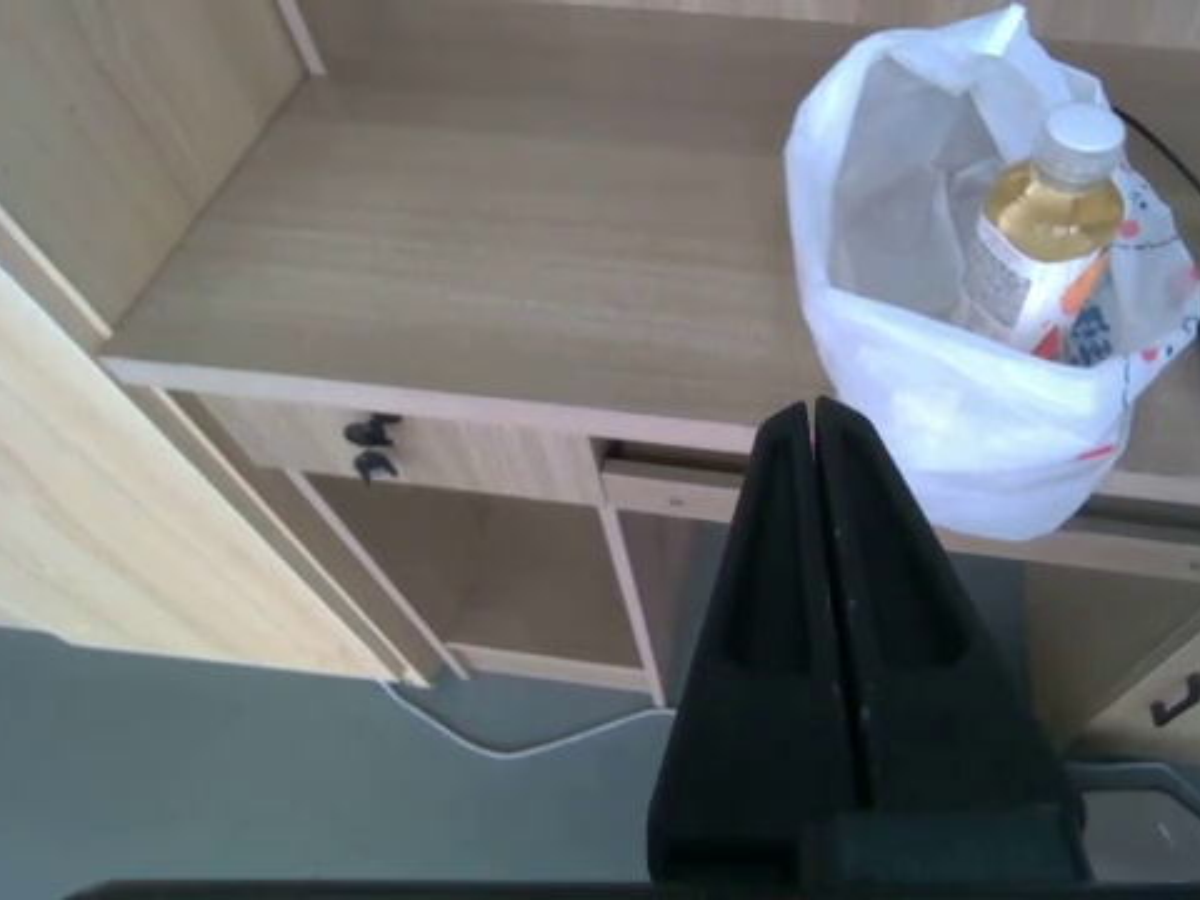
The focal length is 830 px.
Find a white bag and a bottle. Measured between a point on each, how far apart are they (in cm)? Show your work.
White bag: at (1006, 423), depth ≈ 43.6 cm
Bottle: at (1056, 203), depth ≈ 41.4 cm
Offset in the image plane ≈ 11.1 cm
Depth offset = 43.6 − 41.4 = 2.2 cm
Straight-line distance = √(offset in the image plane² + depth offset²) = √(11.1² + 2.2²) = 11.3 cm
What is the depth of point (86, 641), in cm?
107.3
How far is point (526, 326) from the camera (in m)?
0.563
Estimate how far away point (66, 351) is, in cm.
55.6
